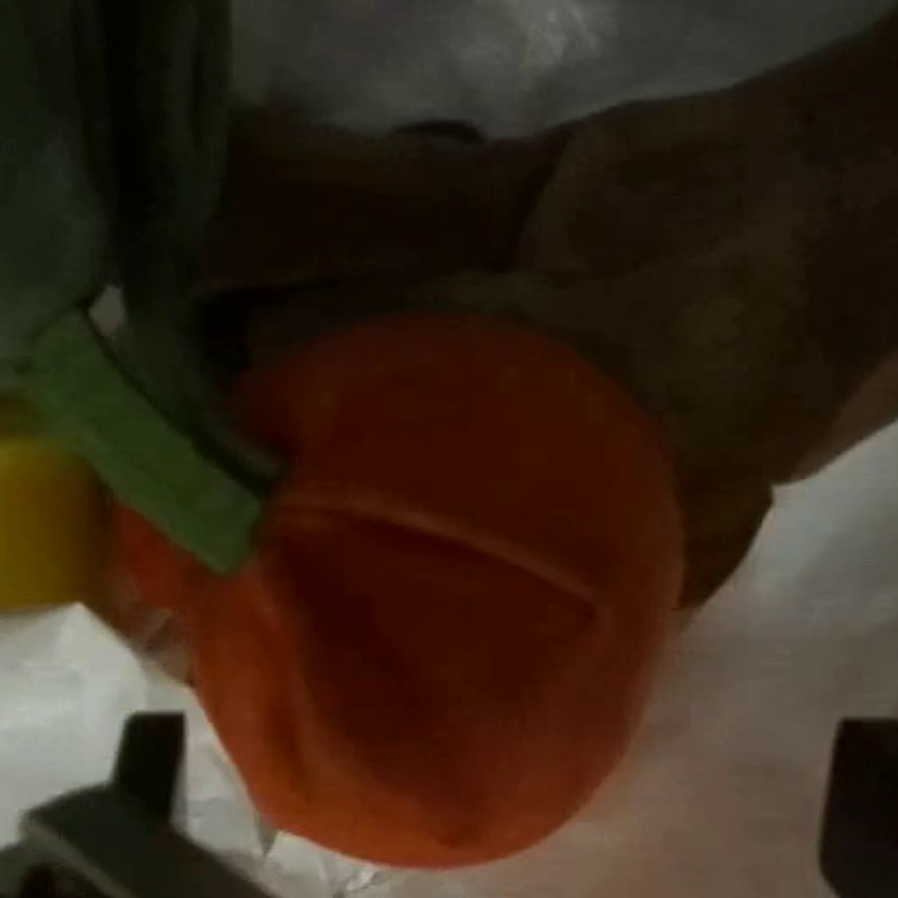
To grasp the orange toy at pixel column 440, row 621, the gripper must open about 7.7cm.
